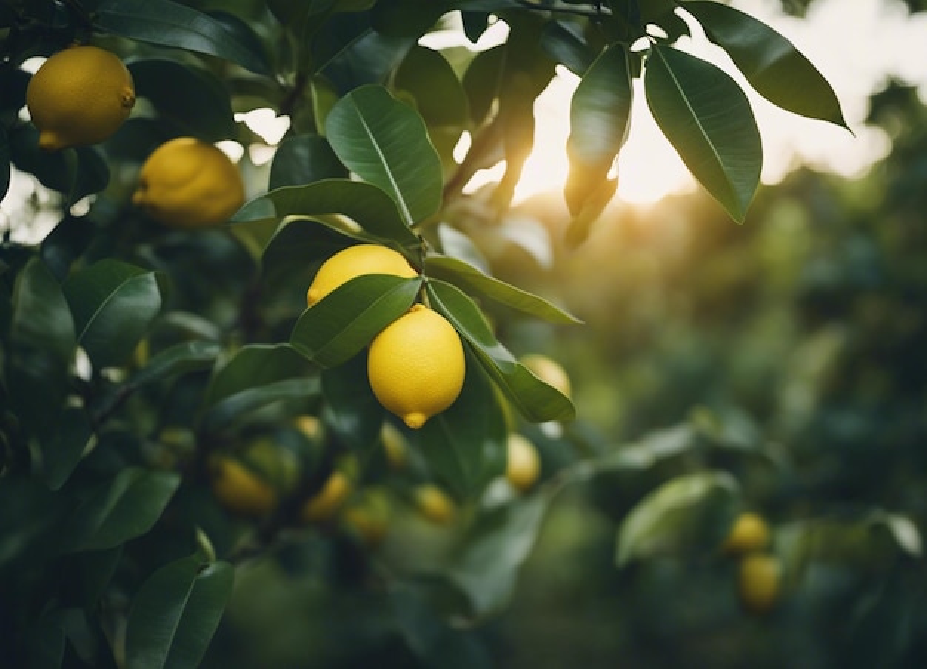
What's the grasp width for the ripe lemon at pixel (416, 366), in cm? Approximately 6.3 cm.
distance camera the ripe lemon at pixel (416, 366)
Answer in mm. Approximately 680 mm.
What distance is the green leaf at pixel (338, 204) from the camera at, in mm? Approximately 708 mm.
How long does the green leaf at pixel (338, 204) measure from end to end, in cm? Approximately 11.1 cm.
